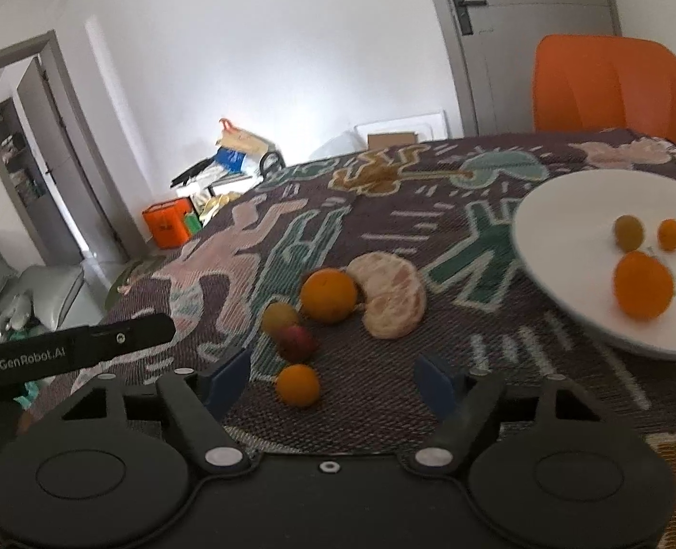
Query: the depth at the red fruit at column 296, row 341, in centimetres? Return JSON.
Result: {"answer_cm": 21.8}
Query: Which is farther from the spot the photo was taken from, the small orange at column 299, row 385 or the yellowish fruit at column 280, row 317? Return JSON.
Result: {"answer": "yellowish fruit"}
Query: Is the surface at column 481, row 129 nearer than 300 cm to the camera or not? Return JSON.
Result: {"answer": true}
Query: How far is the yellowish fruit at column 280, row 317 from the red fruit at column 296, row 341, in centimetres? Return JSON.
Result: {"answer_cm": 2.5}
